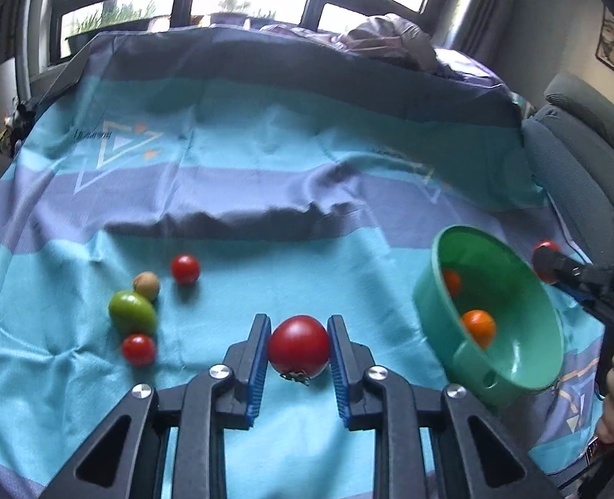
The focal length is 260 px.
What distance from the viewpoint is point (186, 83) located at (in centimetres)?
40.3

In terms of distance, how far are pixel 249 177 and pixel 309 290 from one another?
19.3 cm

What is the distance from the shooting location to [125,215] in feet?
0.753

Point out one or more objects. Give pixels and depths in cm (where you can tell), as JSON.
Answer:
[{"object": "blue striped cloth", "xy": [258, 192], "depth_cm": 33.3}, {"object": "grey chair", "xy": [574, 157]}, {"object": "green bowl", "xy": [493, 315]}, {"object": "small brown fruit", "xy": [146, 286], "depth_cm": 19.1}, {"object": "green fruit", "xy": [131, 312], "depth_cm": 16.5}, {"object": "large red tomato", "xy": [299, 345], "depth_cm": 10.1}]

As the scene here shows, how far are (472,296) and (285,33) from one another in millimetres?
655

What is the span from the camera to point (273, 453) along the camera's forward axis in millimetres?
132

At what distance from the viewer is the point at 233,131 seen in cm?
42.0

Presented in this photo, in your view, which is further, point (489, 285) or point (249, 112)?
point (249, 112)

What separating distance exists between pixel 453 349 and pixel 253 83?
551 mm

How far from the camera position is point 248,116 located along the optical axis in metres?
0.441

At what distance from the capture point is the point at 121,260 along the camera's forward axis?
0.675 ft

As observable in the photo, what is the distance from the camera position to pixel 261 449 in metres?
0.135

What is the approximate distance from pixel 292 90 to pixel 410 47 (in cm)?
33.0

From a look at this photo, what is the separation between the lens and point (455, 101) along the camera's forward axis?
503 mm

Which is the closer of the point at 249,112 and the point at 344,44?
the point at 249,112

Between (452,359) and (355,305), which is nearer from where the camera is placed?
(452,359)

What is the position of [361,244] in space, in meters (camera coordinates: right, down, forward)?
(0.057, -0.005, 0.275)

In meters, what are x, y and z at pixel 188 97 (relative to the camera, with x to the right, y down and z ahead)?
(-0.228, -0.297, 0.409)
